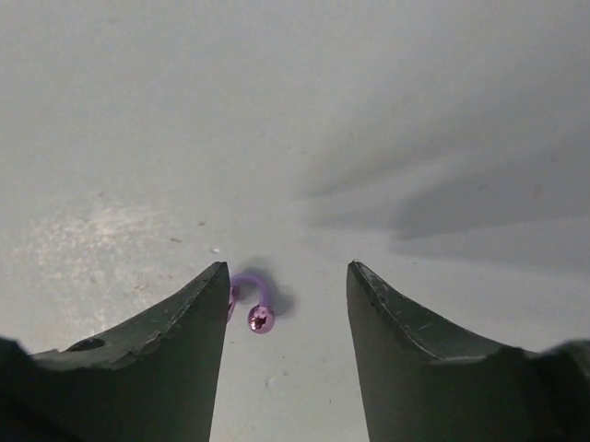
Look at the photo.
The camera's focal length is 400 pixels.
The range from the camera to the point at (278, 63) is 14.0 cm.
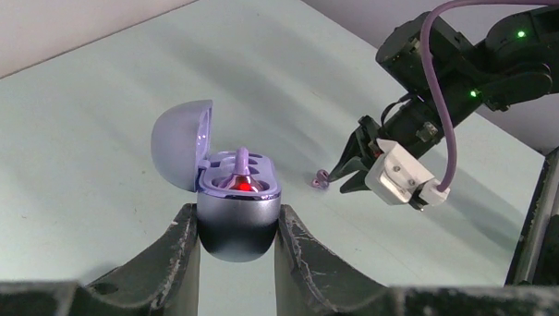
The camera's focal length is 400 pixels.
The range from the camera to the point at (48, 268) is 39.4 cm.
